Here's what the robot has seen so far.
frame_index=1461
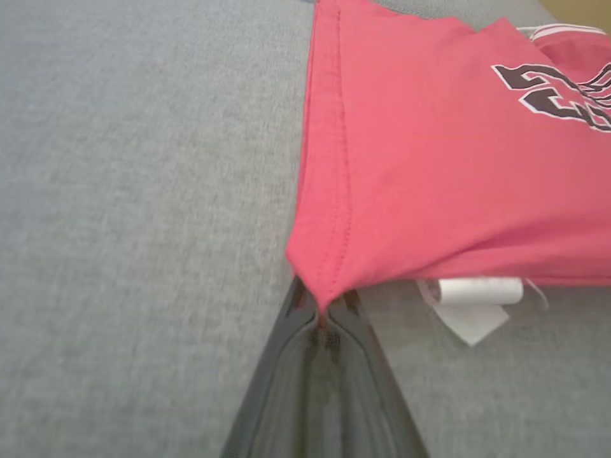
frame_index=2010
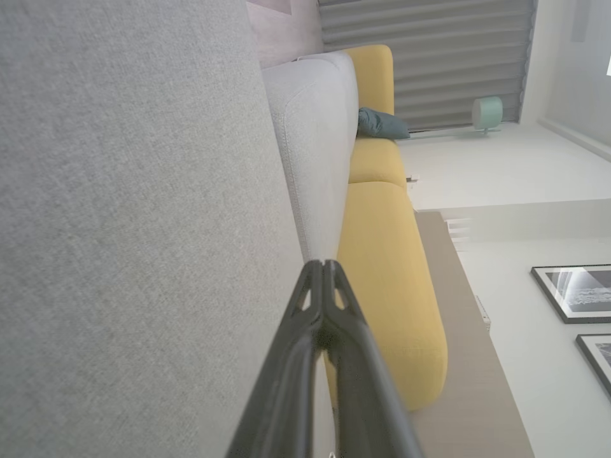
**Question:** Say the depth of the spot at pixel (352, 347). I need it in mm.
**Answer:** approx. 69 millimetres

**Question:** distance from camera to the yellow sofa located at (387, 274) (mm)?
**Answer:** approx. 1004 millimetres

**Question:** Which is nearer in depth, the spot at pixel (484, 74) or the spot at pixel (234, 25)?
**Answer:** the spot at pixel (234, 25)

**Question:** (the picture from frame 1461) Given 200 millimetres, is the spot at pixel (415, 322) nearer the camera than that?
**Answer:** yes

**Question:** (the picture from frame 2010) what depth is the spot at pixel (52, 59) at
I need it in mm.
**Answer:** approx. 128 millimetres

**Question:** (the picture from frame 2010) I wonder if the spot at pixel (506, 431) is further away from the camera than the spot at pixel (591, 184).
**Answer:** no

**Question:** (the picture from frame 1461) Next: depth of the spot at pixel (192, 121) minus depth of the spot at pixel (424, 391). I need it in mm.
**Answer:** approx. 49 millimetres

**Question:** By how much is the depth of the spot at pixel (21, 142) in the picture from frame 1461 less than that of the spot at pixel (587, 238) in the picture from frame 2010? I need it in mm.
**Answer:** 1766 millimetres

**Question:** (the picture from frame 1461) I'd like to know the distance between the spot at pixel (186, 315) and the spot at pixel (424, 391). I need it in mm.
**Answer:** approx. 76 millimetres

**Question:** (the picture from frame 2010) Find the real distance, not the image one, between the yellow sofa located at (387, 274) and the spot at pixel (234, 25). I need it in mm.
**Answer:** approx. 849 millimetres

